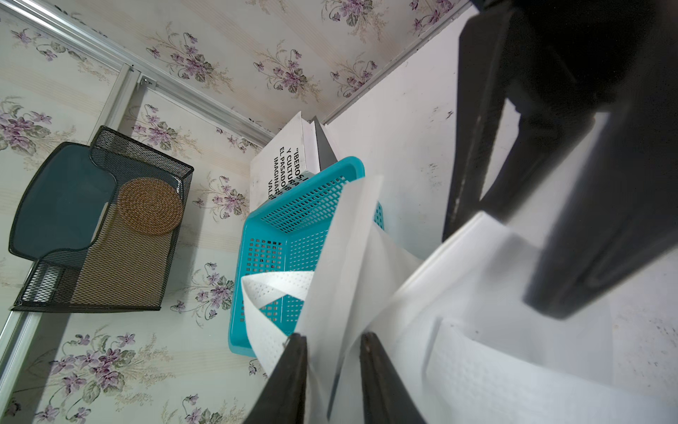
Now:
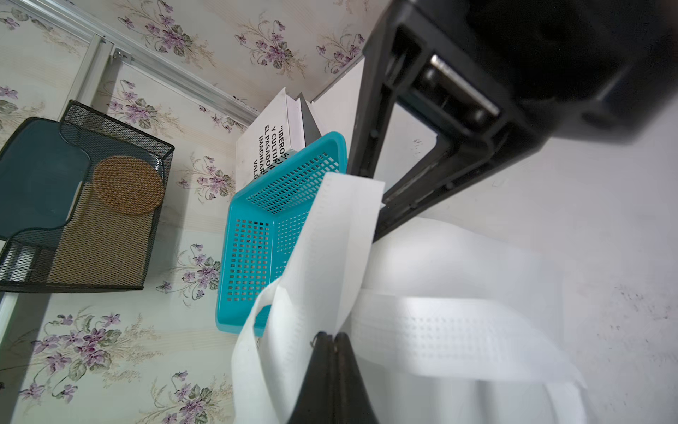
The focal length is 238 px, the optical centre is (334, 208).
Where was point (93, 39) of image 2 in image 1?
[122, 68]
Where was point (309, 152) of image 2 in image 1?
[326, 176]
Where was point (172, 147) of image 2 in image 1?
[191, 168]
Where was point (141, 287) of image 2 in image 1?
[158, 308]
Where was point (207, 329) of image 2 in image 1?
[219, 350]
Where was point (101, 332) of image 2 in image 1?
[116, 352]
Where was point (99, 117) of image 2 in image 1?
[125, 140]
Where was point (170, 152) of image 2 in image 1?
[189, 173]
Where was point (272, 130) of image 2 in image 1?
[288, 152]
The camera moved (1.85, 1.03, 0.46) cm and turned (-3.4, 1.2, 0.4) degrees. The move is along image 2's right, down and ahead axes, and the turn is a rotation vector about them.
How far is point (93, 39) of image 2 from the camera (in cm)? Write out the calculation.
In image 1: (122, 68)
Lens distortion: small, but non-square pixels can throw off triangulation
Depth ≈ 48.1 cm
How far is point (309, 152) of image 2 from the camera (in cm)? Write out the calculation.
In image 1: (326, 176)
Lens distortion: small
With the camera's turn undone = (326, 176) rotated by (3.4, -1.2, -0.4) degrees = (321, 162)
Shift in x = 321 − 309 = 12 px
Pixels from centre = 321 − 334 = -13 px
Depth = (focal length × move right − pixels from centre × move ahead) / shift = (238 × 1.85 − (-13) × 0.46) / 12 = (440.3 − (-5.98)) / 12 = 446.28 / 12 = 37.2 cm
